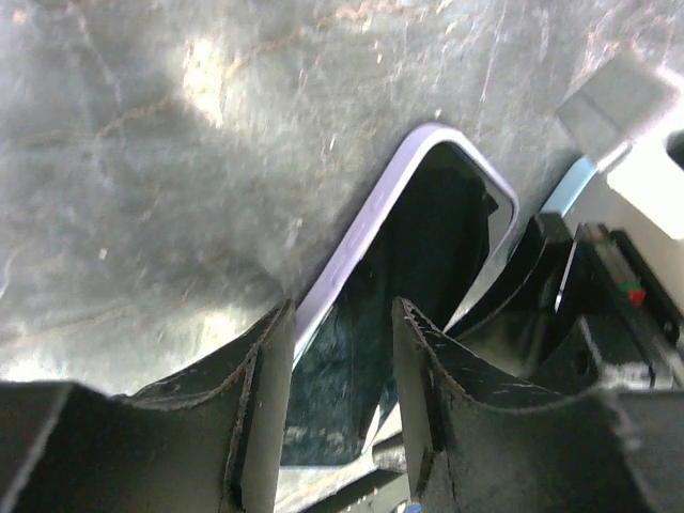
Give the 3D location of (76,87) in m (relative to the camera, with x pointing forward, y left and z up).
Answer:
(0.090, 0.059, 0.037)

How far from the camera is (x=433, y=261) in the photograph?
174mm

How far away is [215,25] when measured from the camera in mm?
99

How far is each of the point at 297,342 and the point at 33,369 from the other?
7.9 cm

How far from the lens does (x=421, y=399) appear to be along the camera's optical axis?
92 millimetres

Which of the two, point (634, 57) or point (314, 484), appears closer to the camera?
point (634, 57)

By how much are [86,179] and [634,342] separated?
14.9 cm

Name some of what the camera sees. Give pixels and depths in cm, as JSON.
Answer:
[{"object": "lavender phone case", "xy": [369, 214], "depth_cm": 15.0}, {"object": "dark phone", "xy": [429, 247], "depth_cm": 16.9}]

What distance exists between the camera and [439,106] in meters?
0.149

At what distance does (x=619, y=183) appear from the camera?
0.342 feet

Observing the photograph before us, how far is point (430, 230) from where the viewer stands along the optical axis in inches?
6.49

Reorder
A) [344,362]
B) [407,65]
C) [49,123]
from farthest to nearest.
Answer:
[344,362], [407,65], [49,123]

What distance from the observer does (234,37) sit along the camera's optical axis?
0.102 m

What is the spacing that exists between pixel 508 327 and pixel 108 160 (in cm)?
15.7

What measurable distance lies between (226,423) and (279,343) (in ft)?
0.158

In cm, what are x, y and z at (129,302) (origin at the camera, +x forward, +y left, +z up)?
(12.0, 6.3, -1.3)

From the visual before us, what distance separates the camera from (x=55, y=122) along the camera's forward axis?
9.1 centimetres

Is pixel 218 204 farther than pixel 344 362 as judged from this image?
No
